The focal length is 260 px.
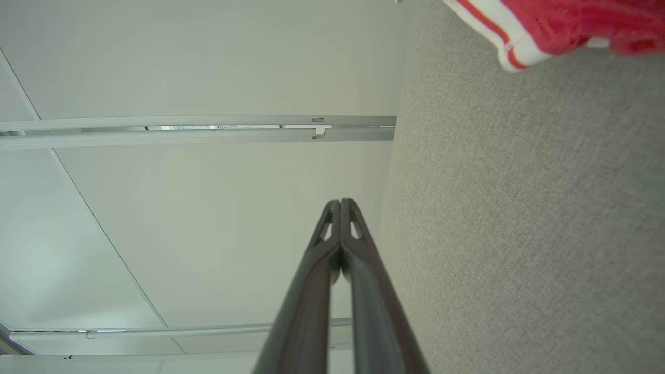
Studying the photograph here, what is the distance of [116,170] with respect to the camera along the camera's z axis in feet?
2.230

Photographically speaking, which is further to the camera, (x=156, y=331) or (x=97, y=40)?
(x=156, y=331)

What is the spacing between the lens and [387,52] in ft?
1.943

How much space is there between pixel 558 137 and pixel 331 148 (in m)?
0.592

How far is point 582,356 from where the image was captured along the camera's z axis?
0.116 m

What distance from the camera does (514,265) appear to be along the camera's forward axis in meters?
0.159

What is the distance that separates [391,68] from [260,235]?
2.055 feet

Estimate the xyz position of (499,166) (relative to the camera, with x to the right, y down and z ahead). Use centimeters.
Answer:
(11.3, -1.4, 16.8)

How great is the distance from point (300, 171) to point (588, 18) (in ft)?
2.197

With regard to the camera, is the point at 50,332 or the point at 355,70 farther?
the point at 50,332

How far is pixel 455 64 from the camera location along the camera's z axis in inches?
8.45

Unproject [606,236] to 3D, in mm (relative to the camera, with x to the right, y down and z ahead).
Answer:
(123, 22, 107)

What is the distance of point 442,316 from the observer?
0.825 feet

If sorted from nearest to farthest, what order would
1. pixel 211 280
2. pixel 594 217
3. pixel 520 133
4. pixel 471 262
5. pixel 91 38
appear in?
pixel 594 217, pixel 520 133, pixel 471 262, pixel 91 38, pixel 211 280

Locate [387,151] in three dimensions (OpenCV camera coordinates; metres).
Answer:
(0.160, -0.101, 0.726)

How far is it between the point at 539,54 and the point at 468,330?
20.8 cm

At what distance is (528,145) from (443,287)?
15.8 cm

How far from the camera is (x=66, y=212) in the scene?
73.4 cm

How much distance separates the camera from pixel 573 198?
0.122m

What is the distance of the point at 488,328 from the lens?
186 mm

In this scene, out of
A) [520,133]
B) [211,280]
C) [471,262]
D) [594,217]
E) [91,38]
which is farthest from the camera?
[211,280]

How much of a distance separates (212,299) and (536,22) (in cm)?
115.0
